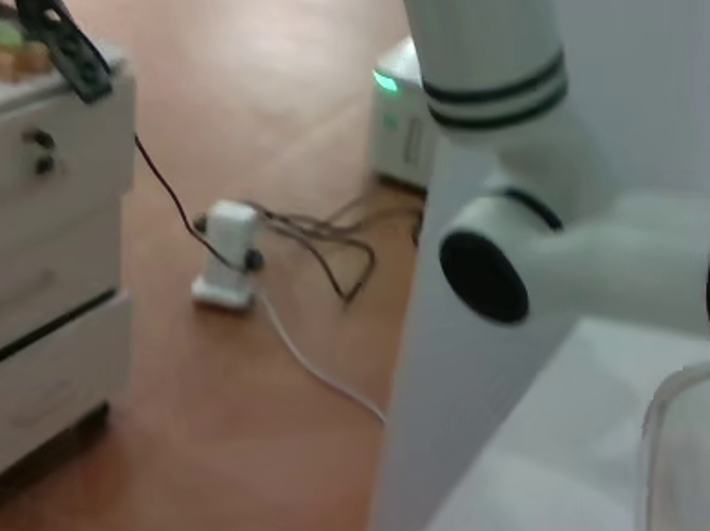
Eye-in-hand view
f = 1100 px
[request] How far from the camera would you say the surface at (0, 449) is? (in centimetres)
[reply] 143 cm, roughly.
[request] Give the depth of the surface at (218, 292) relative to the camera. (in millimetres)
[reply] The surface at (218, 292) sits about 1852 mm away.
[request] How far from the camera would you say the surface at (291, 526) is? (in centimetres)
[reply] 150 cm or so.
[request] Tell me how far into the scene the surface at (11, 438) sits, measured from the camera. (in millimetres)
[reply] Around 1439 mm.
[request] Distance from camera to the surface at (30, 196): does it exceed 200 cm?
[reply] no
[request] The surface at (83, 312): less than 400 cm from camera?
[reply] yes
